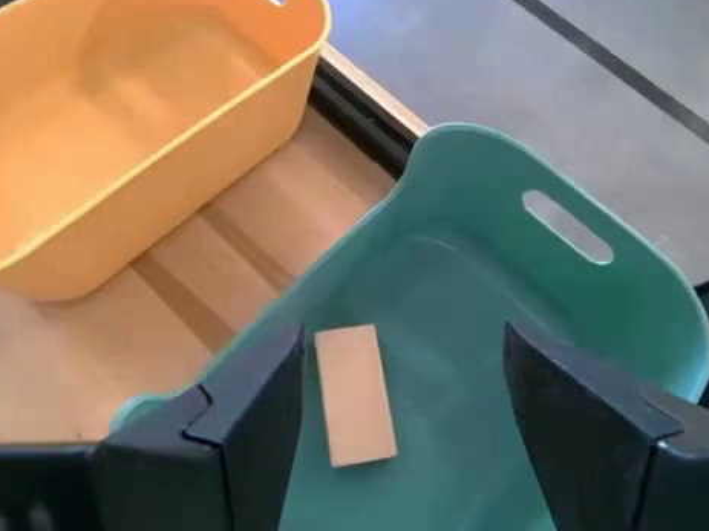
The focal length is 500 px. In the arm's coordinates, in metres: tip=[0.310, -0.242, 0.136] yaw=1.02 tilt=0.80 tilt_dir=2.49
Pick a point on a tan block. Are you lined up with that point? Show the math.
Tan block: pixel (354, 394)
Spot straight below the gripper: (359, 417)
Offset right in the picture ~ -0.001 m
Offset up in the picture ~ 0.010 m
Picture right, in the arm's axes = (cos(yaw), sin(yaw)) = (cos(1.02), sin(1.02)) = (0.523, 0.852)
Picture up, in the arm's axes = (-sin(yaw), cos(yaw)) = (-0.852, 0.523)
Move = offset right * picture right + offset up * picture up = -0.001 * (0.523, 0.852) + 0.010 * (-0.852, 0.523) = (-0.009, 0.004) m
New position = tip + move = (0.310, -0.242) + (-0.009, 0.004) = (0.301, -0.238) m
Length of the move = sqrt((-0.009)**2 + 0.004**2) = 0.010 m
Lined up (within 0.02 m)? 0.010 < 0.02, so yes
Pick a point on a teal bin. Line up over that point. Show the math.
Teal bin: pixel (599, 332)
Spot straight below the gripper: (359, 417)
Offset right in the picture ~ 0.116 m
Offset up in the picture ~ 0.039 m
Picture right, in the arm's axes = (cos(yaw), sin(yaw)) = (cos(1.02), sin(1.02)) = (0.523, 0.852)
Picture up, in the arm's axes = (-sin(yaw), cos(yaw)) = (-0.852, 0.523)
Move = offset right * picture right + offset up * picture up = 0.116 * (0.523, 0.852) + 0.039 * (-0.852, 0.523) = (0.027, 0.119) m
New position = tip + move = (0.310, -0.242) + (0.027, 0.119) = (0.337, -0.123) m
Length of the move = sqrt(0.027**2 + 0.119**2) = 0.122 m
Lined up before the move (within 0.02 m)? 0.122 >= 0.02, so no
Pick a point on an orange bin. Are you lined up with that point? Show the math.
Orange bin: pixel (94, 118)
Spot straight below the gripper: (359, 417)
Offset right in the picture ~ -0.152 m
Offset up in the picture ~ 0.162 m
Picture right, in the arm's axes = (cos(yaw), sin(yaw)) = (cos(1.02), sin(1.02)) = (0.523, 0.852)
Picture up, in the arm's axes = (-sin(yaw), cos(yaw)) = (-0.852, 0.523)
Move = offset right * picture right + offset up * picture up = -0.152 * (0.523, 0.852) + 0.162 * (-0.852, 0.523) = (-0.218, -0.045) m
New position = tip + move = (0.310, -0.242) + (-0.218, -0.045) = (0.092, -0.287) m
Length of the move = sqrt((-0.218)**2 + (-0.045)**2) = 0.223 m
Lined up (within 0.02 m)? 0.223 >= 0.02, so no
